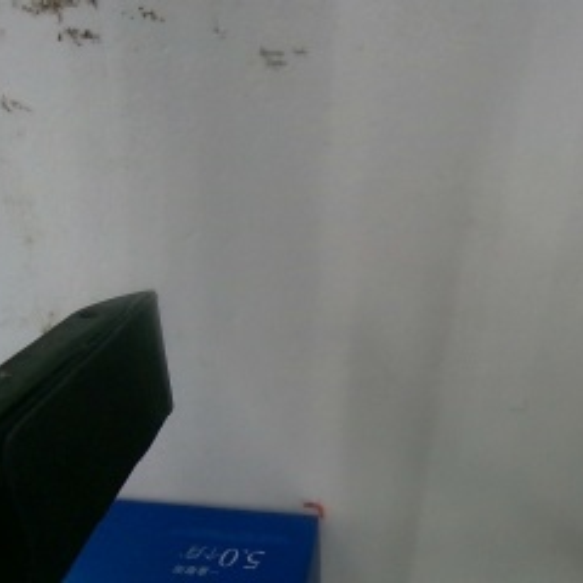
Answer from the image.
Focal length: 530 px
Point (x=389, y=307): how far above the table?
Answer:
0.0 centimetres
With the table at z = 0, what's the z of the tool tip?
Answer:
8.9 centimetres
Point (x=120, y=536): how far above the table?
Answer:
2.1 centimetres
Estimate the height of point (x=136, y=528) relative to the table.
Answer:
1.6 centimetres
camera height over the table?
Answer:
19.6 centimetres
